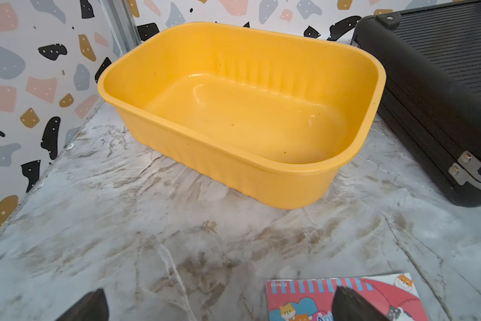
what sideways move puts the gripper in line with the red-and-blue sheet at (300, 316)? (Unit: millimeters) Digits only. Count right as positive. 51
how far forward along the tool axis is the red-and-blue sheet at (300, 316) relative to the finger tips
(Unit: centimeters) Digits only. 3.3
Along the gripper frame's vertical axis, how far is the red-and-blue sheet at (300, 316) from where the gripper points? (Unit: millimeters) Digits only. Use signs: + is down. 60
